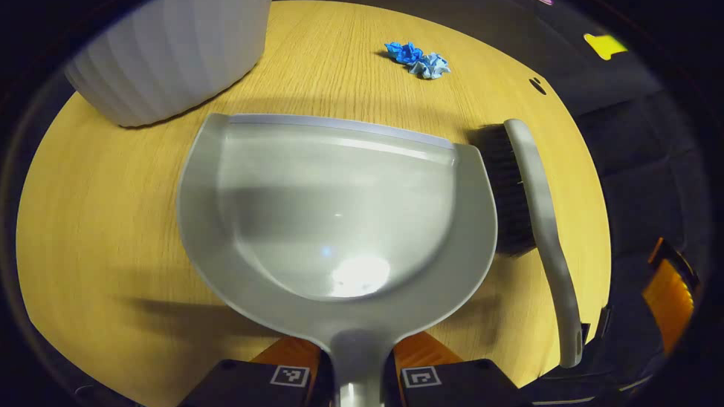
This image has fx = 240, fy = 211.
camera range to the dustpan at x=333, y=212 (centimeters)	14.8
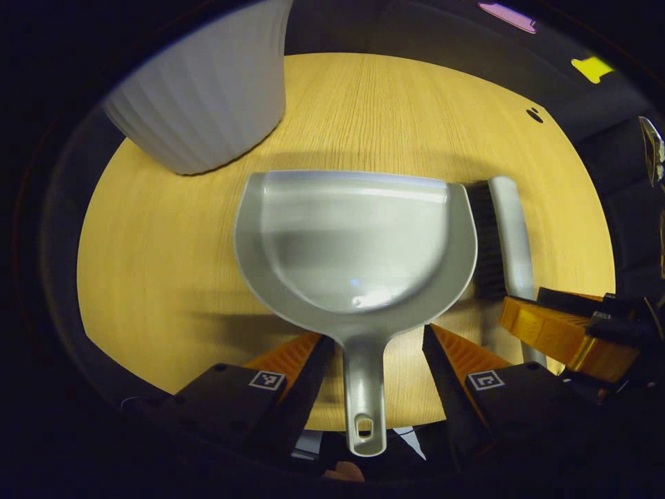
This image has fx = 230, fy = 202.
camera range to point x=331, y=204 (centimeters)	15.1
